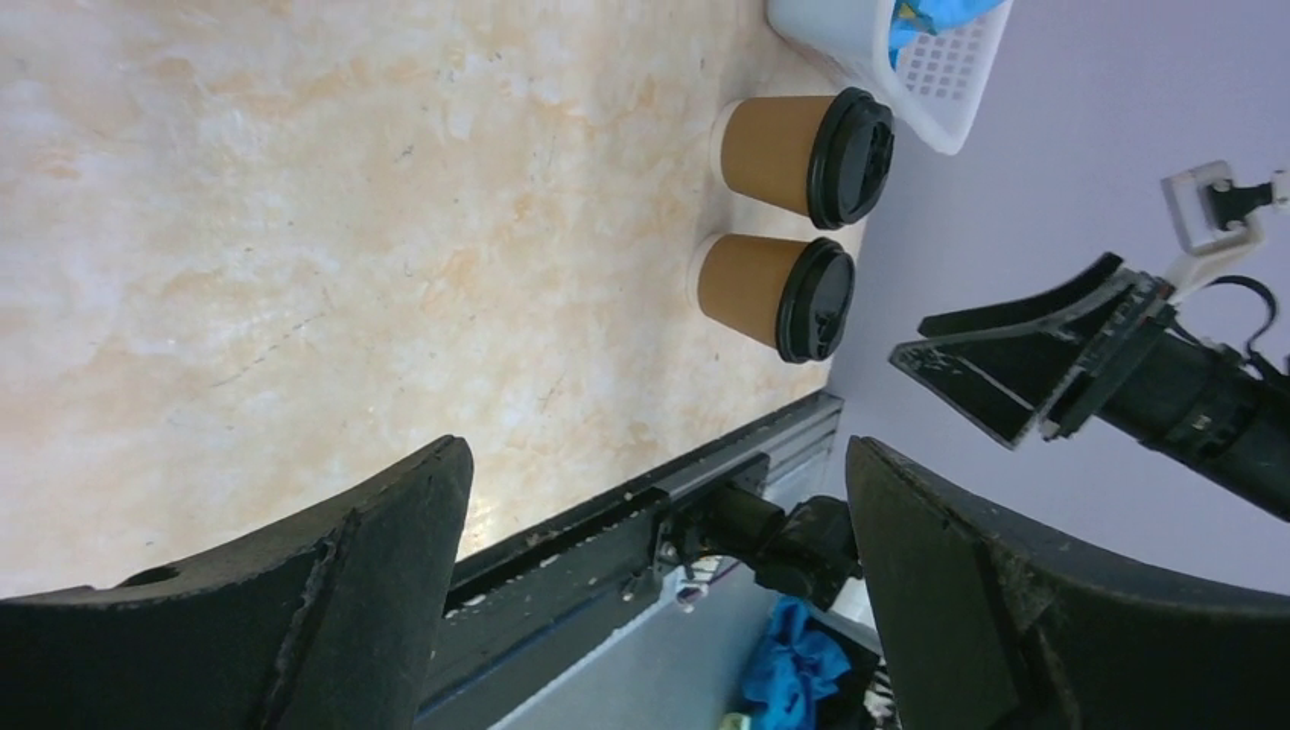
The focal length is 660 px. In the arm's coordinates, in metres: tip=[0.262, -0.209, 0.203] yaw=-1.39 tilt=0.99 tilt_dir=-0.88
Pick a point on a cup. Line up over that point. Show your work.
Cup: at (799, 148)
Where the gripper would land: (264, 284)
Gap right in the image ≈ 0.292 m
Gap up in the image ≈ 0.027 m
Image right, in the arm's axes = (cos(yaw), sin(yaw)) = (cos(-1.39), sin(-1.39)) = (0.180, -0.984)
Image up, in the arm's axes = (-sin(yaw), cos(yaw)) = (0.984, 0.180)
Move = gap right * image right + gap up * image up = 0.292 * (0.180, -0.984) + 0.027 * (0.984, 0.180) = (0.079, -0.282) m
New position = tip + move = (0.262, -0.209) + (0.079, -0.282) = (0.341, -0.491) m
Distance to move = sqrt(0.079^2 + (-0.282)^2) = 0.293 m
Lined up before the move (within 0.02 m)? 0.293 >= 0.02, so no
